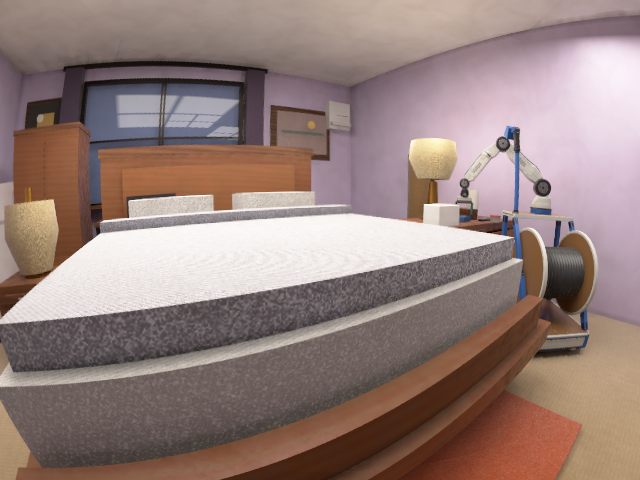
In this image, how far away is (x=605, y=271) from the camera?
1658 mm

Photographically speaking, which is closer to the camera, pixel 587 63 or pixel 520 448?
pixel 520 448

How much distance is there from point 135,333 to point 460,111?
3.411 m

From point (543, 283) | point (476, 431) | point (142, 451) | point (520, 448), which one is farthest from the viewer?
point (543, 283)

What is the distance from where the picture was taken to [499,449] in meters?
0.777

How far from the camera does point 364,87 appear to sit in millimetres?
4088

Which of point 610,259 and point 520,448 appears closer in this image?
point 520,448

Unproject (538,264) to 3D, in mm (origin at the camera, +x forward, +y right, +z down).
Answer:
(1370, 1254, 141)

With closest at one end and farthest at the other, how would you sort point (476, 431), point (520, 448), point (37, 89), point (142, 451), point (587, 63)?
point (142, 451) → point (520, 448) → point (476, 431) → point (587, 63) → point (37, 89)

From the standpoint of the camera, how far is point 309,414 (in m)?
0.599

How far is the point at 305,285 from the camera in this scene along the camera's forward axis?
600 millimetres

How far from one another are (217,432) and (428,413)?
51.8 centimetres

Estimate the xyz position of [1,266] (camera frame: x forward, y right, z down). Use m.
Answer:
(1.697, -3.180, 0.265)

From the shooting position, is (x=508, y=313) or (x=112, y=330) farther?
(x=508, y=313)

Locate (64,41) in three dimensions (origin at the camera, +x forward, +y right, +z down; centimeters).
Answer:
(169.1, -259.3, -201.5)

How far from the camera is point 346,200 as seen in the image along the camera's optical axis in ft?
15.314

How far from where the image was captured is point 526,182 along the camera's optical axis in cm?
228.6

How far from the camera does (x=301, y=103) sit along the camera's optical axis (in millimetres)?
4002

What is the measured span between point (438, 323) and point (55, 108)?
417.7cm

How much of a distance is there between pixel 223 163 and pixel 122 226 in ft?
4.131

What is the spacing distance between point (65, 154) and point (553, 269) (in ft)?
12.256

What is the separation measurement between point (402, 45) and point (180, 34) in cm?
243.7

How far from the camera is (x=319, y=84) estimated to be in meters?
4.096
